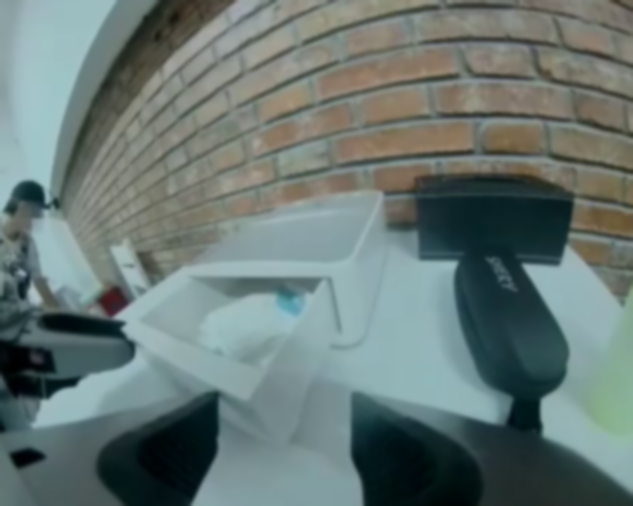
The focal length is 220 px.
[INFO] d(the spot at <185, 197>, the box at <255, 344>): 0.603 m
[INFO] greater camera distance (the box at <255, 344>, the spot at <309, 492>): the box at <255, 344>
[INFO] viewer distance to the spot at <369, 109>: 0.337 m
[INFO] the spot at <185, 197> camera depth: 0.575 m
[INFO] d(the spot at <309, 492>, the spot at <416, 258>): 0.291 m
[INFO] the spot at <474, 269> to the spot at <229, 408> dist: 0.209 m
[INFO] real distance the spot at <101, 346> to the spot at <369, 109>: 0.457 m
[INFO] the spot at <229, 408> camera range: 0.088 m
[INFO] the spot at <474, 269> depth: 0.171 m
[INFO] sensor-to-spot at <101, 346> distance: 0.111 m
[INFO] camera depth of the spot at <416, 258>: 0.301 m
